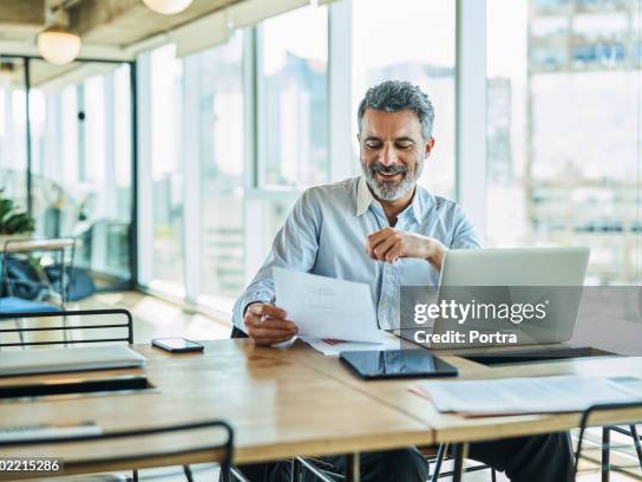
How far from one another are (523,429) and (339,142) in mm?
4181

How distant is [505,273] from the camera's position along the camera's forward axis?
6.91 feet

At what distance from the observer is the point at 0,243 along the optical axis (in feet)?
18.4

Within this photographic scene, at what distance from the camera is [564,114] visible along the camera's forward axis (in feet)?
23.4

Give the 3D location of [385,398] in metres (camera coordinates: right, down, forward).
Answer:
(0.12, 0.30, 1.69)

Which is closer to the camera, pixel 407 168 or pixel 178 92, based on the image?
pixel 407 168

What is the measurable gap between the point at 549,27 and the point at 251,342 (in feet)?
17.1

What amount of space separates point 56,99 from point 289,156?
13.3 feet

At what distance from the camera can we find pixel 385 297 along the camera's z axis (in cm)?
273

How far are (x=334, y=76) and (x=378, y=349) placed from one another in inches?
144

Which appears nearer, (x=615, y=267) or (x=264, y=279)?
(x=264, y=279)

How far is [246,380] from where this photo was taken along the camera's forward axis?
73.1 inches

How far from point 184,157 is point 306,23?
275 cm

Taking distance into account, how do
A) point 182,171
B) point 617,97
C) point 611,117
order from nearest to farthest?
point 617,97
point 611,117
point 182,171

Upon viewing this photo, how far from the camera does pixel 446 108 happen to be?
182 inches

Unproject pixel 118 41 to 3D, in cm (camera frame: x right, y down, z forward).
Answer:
(-222, -218, 976)

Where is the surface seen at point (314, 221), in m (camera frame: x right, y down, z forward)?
(-0.02, -0.06, 2.79)

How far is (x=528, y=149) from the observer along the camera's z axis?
775 centimetres

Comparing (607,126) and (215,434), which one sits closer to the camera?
(215,434)

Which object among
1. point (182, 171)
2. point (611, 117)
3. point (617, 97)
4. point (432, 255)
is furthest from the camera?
point (182, 171)

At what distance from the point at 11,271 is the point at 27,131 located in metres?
2.20

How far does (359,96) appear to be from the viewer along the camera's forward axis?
561cm

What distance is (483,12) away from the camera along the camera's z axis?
4.30 m
